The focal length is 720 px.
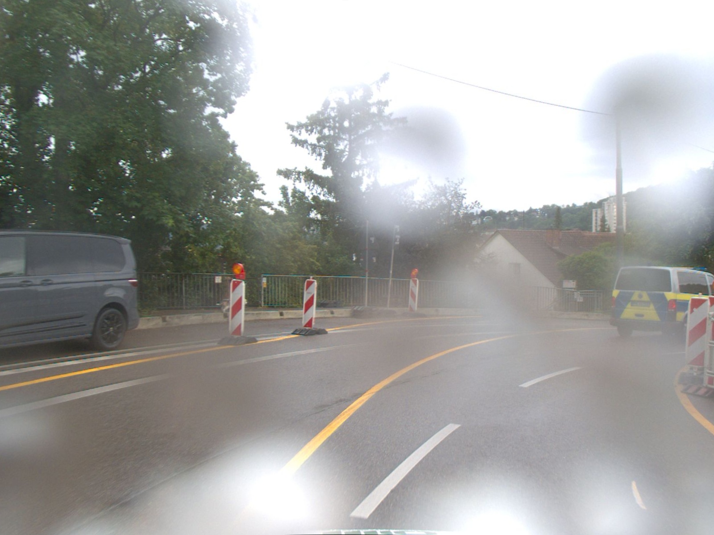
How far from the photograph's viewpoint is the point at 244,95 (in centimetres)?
1714

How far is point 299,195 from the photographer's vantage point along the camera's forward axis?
31065 mm

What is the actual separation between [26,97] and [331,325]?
9320 millimetres

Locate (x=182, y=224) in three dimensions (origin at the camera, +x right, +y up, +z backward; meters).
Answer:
(-4.13, 0.98, -17.00)

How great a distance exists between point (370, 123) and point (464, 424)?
2857 centimetres

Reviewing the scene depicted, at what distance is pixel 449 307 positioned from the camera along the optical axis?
2918 cm

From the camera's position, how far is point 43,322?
10.8m

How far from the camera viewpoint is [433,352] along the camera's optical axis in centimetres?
1362

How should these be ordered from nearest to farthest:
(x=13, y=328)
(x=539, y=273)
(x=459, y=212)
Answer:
(x=13, y=328) → (x=459, y=212) → (x=539, y=273)

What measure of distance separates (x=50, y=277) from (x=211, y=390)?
373 centimetres

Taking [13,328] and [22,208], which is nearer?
[13,328]

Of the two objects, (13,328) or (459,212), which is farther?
(459,212)

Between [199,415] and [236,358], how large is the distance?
442 centimetres

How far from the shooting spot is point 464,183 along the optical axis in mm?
29168

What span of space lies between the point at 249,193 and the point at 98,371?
1539 centimetres

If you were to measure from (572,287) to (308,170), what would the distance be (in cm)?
1337

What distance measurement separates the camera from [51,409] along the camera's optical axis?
24.5ft

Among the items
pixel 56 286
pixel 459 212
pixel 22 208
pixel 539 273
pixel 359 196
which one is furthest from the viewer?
pixel 539 273

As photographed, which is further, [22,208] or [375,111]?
[375,111]

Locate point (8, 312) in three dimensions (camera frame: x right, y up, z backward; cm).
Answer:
(-501, -62, -1026)

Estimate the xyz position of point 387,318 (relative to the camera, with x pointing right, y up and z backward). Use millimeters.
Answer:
(919, -1452, -21691)

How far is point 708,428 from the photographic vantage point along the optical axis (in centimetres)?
771

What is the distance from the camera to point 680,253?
36523mm
